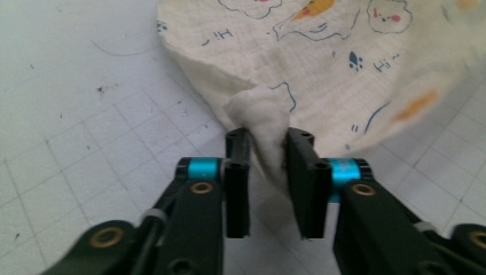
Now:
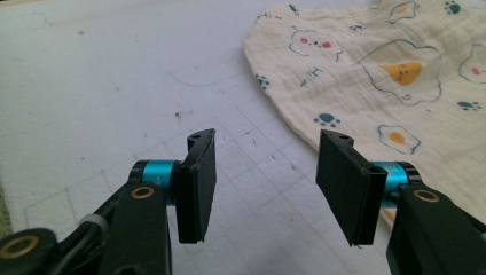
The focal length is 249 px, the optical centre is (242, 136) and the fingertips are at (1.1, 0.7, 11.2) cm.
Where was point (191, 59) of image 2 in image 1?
[122, 25]
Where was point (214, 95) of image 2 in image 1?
[145, 64]
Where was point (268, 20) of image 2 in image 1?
out of view
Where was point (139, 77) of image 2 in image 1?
[59, 51]
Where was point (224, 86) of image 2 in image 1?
[156, 53]
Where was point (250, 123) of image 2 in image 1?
[183, 90]
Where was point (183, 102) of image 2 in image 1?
[109, 75]
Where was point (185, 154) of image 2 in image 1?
[105, 132]
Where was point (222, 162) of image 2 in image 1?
[147, 136]
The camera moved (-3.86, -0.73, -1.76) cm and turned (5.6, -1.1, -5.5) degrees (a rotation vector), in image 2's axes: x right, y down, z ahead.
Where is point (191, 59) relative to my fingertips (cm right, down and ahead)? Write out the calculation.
Match in image 1: (122, 25)
Lens distortion: small
With the camera's turn undone = (122, 25) rotated by (-5.6, 1.1, 5.5) degrees = (142, 44)
Shift in x = 142 - 191 = -49 px
Pixels from centre = 142 - 242 = -100 px
Depth = (focal length · move right - pixels from centre · move ahead) / shift = (249 · (-3.86) - (-100) · (-1.76)) / (-49) = (-961.14 - 176) / (-49) = -1137.14 / (-49) = 23.2 cm
Right of the camera = (x - centre x) · depth / focal length = (191 - 242) · 23.2 / 249 = -4.8 cm
Down from the camera = (y - centre y) · depth / focal length = (59 - 136) · 23.2 / 249 = -7.2 cm
Offset = (right, down, depth) - fingertips = (-4.8, -7.2, 23.2) - (1.1, 0.7, 11.2) = (-5.9, -7.9, 12.0) cm
If I closed now, would that point be between the fingertips? no
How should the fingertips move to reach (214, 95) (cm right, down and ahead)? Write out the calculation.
Match in image 1: (145, 64)
Lens distortion: small
With the camera's turn undone = (145, 64) rotated by (-5.6, 1.1, 5.5) degrees = (159, 82)
Shift in x = 159 - 214 = -55 px
Pixels from centre = 159 - 242 = -83 px
Depth = (focal length · move right - pixels from centre · move ahead) / shift = (249 · (-3.86) - (-83) · (-1.76)) / (-55) = (-961.14 - 146.08) / (-55) = -1107.22 / (-55) = 20.1 cm
Right of the camera = (x - centre x) · depth / focal length = (214 - 242) · 20.1 / 249 = -2.3 cm
Down from the camera = (y - centre y) · depth / focal length = (95 - 136) · 20.1 / 249 = -3.3 cm
Offset = (right, down, depth) - fingertips = (-2.3, -3.3, 20.1) - (1.1, 0.7, 11.2) = (-3.4, -4.0, 8.9) cm
If I closed now, would that point be between the fingertips? no
